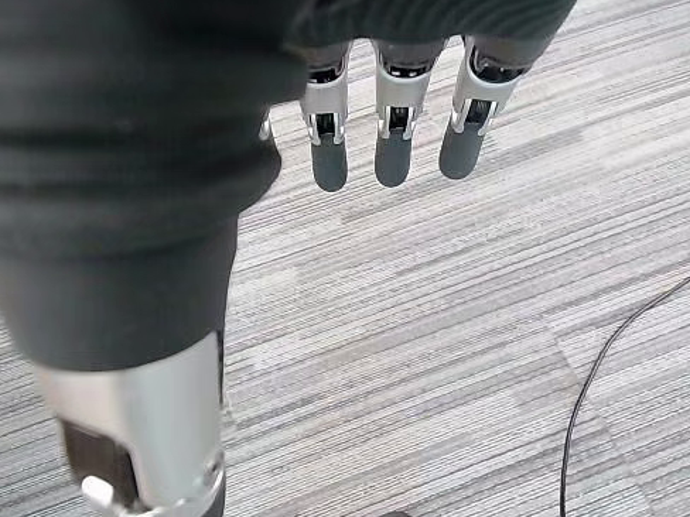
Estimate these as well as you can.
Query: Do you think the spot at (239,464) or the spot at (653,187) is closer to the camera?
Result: That would be the spot at (239,464).
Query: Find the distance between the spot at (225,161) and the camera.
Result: That's 0.063 meters.
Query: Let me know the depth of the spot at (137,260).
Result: Its depth is about 0.061 meters.
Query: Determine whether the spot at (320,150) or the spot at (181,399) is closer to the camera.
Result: The spot at (181,399) sits closer.
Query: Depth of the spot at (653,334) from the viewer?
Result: I'd estimate 0.560 meters.
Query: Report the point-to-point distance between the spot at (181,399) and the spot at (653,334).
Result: Roughly 0.632 meters in a straight line.
